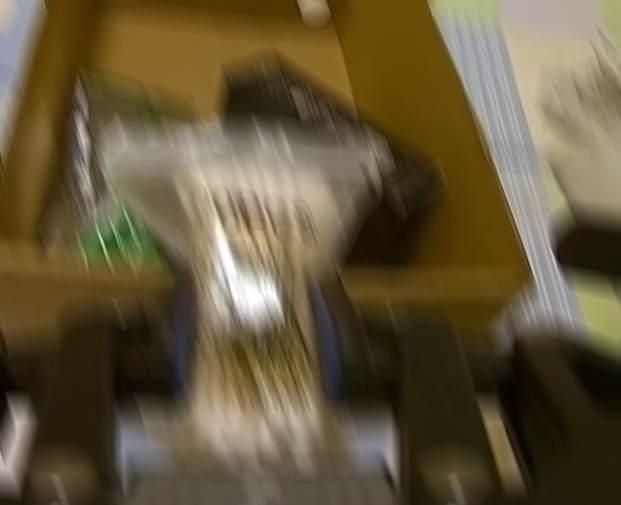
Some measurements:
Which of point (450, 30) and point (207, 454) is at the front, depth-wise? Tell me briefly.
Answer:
Point (207, 454).
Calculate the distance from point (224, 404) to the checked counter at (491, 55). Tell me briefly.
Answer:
Around 53.1 cm, point to point.
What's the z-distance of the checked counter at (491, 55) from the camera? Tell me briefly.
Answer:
Its depth is about 58.6 cm.
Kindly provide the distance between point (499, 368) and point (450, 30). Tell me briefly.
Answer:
Close to 55.1 cm.
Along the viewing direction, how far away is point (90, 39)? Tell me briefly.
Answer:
The depth is 47.5 cm.
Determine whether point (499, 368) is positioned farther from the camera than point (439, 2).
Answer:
nope
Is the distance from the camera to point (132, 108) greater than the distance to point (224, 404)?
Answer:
yep
